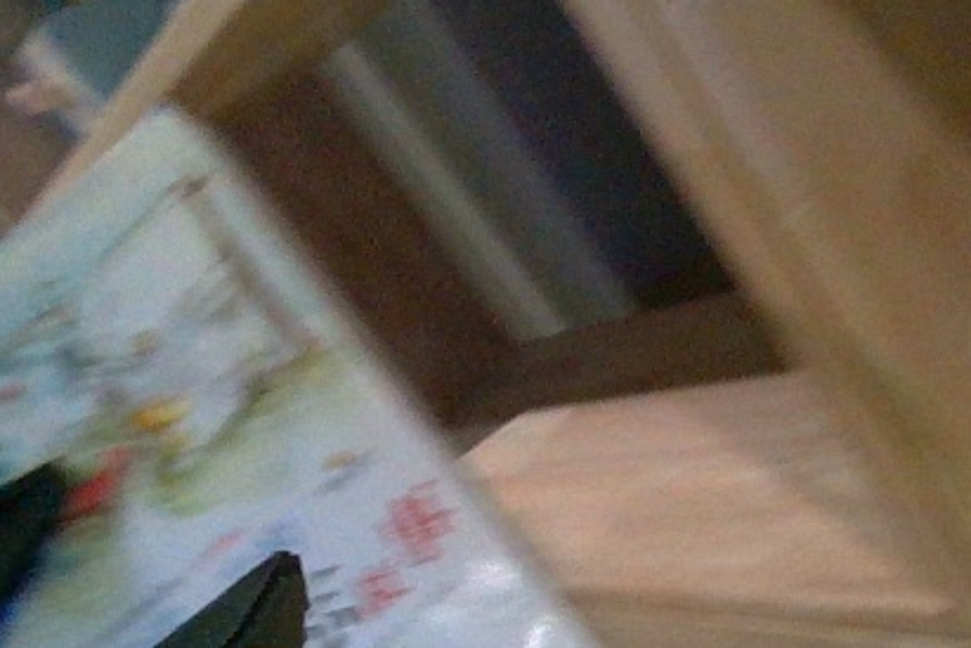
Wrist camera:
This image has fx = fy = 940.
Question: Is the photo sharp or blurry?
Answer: Blurry and grainy

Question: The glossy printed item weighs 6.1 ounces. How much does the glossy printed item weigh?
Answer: It weighs 6.1 ounces.

Question: Does the end effector have to travel left to line up with the spot at x=268, y=512? (yes/no)
Answer: yes

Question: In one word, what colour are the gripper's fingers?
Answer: Black

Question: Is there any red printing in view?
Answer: Yes, there is.

